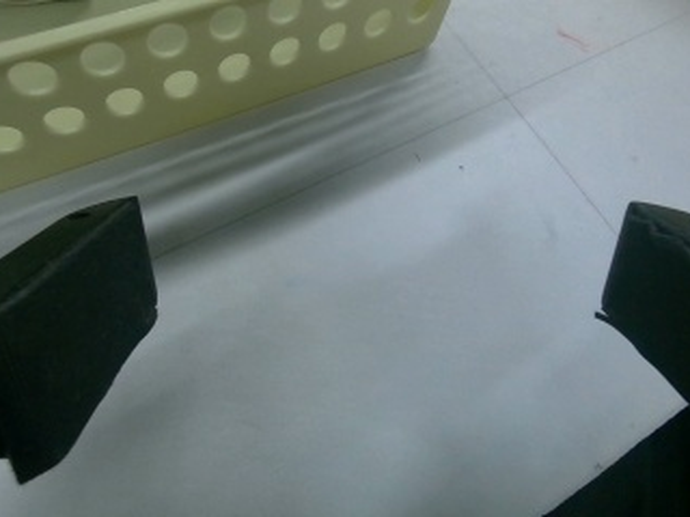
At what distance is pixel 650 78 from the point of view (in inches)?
6.87

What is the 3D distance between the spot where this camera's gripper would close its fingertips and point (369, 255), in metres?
0.031

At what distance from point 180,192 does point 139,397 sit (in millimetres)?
59

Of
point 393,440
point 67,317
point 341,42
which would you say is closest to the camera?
point 67,317

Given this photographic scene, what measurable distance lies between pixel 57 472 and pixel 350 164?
113 millimetres

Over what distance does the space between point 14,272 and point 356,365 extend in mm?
84

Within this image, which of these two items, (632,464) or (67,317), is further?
(632,464)

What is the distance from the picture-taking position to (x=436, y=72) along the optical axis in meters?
0.165

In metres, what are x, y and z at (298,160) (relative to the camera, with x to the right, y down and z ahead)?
(-0.015, -0.031, 0.147)

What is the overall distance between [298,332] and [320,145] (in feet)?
0.199

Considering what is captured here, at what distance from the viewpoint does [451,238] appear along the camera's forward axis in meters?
0.143

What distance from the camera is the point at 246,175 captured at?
143 millimetres

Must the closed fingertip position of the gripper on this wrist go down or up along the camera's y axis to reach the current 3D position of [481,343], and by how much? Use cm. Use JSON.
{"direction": "down", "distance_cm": 2.9}

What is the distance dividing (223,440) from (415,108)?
11.8cm

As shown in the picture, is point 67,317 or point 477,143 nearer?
point 67,317

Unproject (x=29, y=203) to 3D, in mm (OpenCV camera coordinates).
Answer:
(-90, -16, 133)

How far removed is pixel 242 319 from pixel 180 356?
0.018 metres

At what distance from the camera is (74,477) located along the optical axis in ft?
0.362

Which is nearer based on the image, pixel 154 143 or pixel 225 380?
pixel 225 380

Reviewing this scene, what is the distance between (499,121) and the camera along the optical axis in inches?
6.31

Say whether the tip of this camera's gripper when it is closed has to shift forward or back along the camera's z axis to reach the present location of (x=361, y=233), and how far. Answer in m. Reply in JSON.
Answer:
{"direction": "forward", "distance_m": 0.033}

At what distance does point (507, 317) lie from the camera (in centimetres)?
13.5

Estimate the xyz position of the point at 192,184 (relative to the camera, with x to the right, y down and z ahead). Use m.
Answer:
(-0.046, -0.022, 0.140)

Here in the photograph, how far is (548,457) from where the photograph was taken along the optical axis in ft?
0.402

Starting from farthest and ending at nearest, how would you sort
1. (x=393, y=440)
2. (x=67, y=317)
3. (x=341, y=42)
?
(x=341, y=42)
(x=393, y=440)
(x=67, y=317)

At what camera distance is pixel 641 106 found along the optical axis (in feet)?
0.555

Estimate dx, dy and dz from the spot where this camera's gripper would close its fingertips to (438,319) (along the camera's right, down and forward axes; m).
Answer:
(0.021, 0.022, 0.025)
